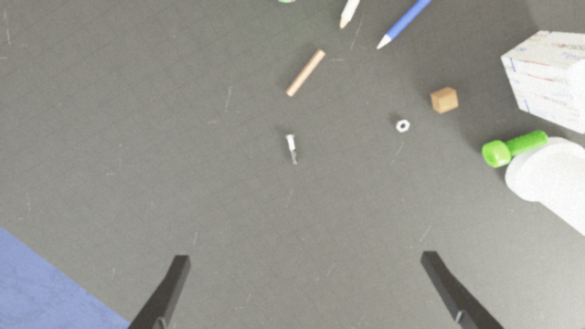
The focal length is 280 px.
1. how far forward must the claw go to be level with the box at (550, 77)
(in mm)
171 mm.
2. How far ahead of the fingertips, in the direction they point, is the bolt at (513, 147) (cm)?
That'd be 21.5 cm.
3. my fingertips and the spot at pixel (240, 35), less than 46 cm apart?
Yes
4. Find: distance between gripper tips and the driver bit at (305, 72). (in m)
The driver bit at (305, 72) is 0.230 m away.
